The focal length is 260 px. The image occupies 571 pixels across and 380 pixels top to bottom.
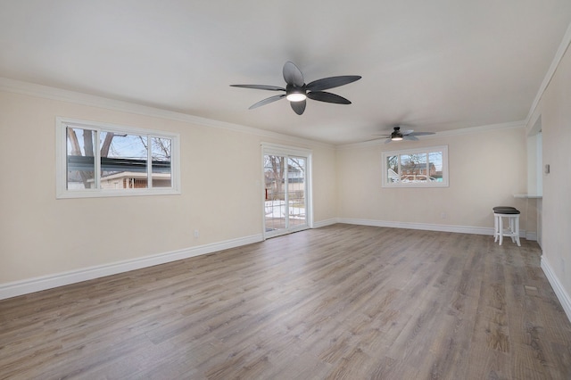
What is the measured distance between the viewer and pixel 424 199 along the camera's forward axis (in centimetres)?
661

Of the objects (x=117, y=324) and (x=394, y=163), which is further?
(x=394, y=163)

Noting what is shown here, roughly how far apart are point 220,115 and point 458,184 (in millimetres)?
5605

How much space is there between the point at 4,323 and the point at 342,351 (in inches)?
121

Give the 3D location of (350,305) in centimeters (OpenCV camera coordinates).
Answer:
(65, 117, 259)

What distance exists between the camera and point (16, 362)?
6.03 feet

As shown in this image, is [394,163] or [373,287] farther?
[394,163]

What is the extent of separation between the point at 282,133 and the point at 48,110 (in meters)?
4.11

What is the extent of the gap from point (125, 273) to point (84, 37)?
118 inches

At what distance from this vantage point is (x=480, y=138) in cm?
582

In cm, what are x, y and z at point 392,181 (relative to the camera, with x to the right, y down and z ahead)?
(297, -24, 716)

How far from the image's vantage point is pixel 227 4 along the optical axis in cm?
182

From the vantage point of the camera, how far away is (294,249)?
4910 mm

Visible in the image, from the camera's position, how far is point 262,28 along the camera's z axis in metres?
2.08

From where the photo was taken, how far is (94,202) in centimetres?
354

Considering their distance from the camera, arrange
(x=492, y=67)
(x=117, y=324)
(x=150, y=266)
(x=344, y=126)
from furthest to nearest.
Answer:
1. (x=344, y=126)
2. (x=150, y=266)
3. (x=492, y=67)
4. (x=117, y=324)

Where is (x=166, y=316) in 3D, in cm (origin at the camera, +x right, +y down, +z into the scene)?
(-114, 121, 245)

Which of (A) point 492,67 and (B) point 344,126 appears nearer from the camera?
(A) point 492,67

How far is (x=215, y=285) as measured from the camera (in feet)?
10.5

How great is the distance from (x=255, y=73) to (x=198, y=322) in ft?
8.59

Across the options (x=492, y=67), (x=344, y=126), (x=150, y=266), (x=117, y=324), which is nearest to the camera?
(x=117, y=324)

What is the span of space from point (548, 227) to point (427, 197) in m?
3.31

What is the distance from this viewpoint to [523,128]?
5.37 m
